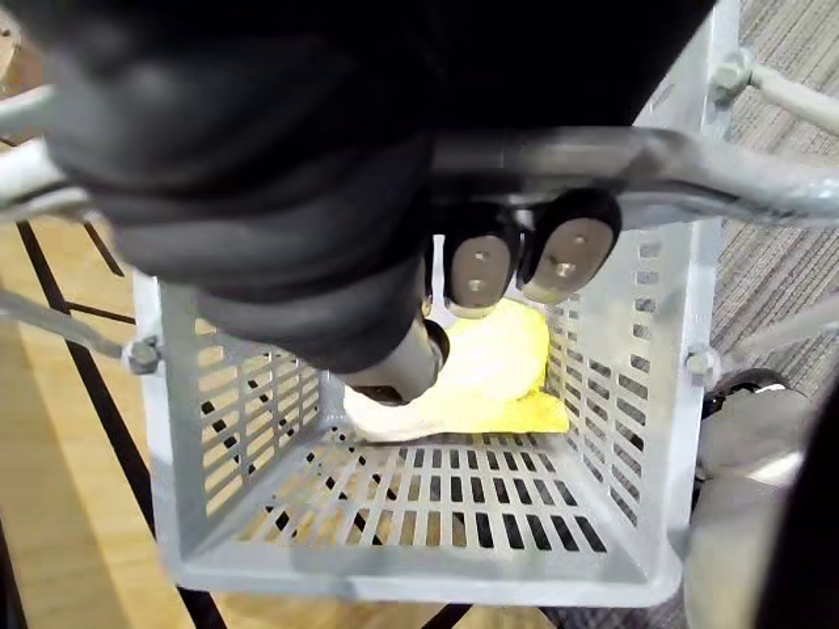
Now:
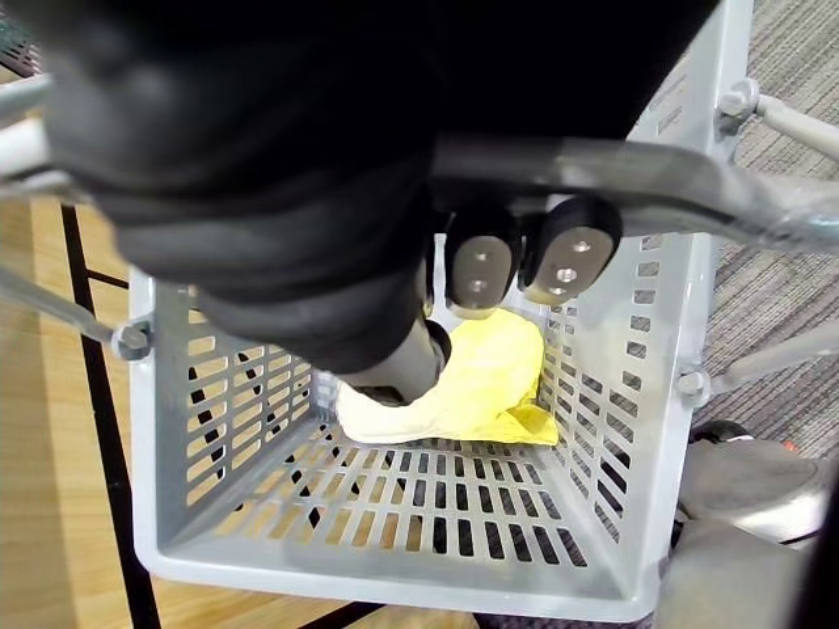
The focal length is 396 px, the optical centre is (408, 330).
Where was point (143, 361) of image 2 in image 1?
moved
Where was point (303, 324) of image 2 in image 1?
on the gripper
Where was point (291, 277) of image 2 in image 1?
on the gripper
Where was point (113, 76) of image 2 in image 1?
on the gripper
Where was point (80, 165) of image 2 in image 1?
on the gripper
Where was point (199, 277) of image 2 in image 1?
on the gripper
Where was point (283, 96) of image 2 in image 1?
on the gripper
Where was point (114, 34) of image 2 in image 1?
on the gripper
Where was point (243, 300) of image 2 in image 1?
on the gripper
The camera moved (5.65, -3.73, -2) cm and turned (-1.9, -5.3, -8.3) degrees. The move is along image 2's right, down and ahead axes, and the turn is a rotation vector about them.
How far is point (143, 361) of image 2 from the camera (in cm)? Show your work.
Same point in image 1: it moved, so can't triangulate
Depth: about 22.2 cm
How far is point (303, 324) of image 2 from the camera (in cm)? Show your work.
Same point in image 1: it moves with the camera, so can't triangulate
Depth: about 6.3 cm
